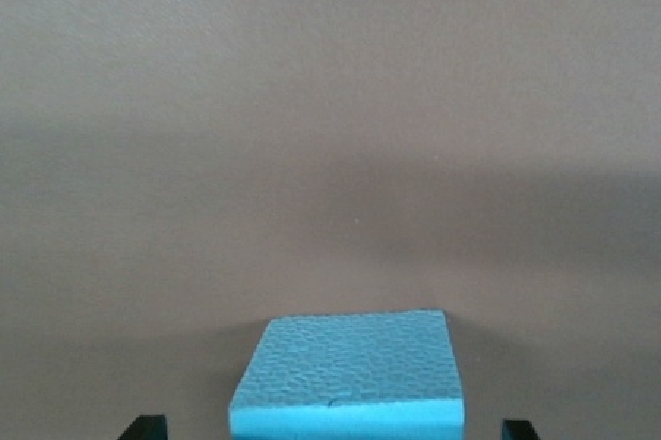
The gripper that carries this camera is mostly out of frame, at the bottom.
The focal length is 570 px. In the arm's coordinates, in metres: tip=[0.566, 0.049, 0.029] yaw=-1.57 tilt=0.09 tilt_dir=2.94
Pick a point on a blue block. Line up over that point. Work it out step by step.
Blue block: pixel (348, 402)
Where the gripper would land: (339, 431)
Gap right in the image ≈ 0.004 m
Gap up in the image ≈ 0.022 m
Image right, in the arm's axes = (cos(yaw), sin(yaw)) = (cos(-1.57), sin(-1.57)) = (0.001, -1.000)
Image up, in the arm's axes = (-sin(yaw), cos(yaw)) = (1.000, 0.001)
Move = gap right × image right + gap up × image up = 0.004 × (0.001, -1.000) + 0.022 × (1.000, 0.001) = (0.022, -0.004) m
Goal = tip + move = (0.566, 0.049) + (0.022, -0.004) = (0.588, 0.045) m
Length of the move = √(0.022² + (-0.004)²) = 0.022 m
Lined up already (within 0.02 m)? 0.022 ≥ 0.02, so no
